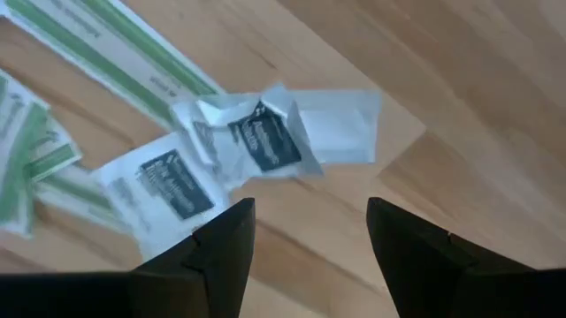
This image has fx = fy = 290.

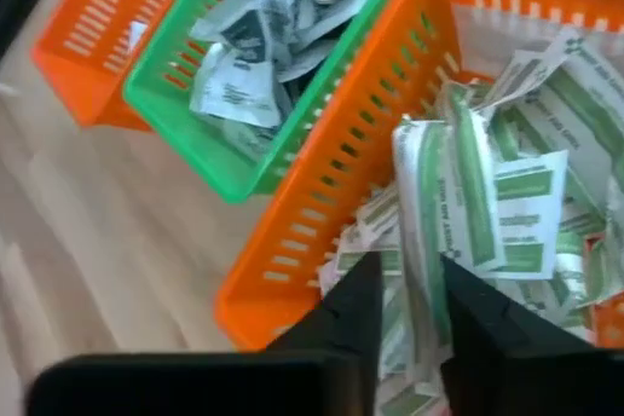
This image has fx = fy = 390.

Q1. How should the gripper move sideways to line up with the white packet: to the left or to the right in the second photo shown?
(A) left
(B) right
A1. B

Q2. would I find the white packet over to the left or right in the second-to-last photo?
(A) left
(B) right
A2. A

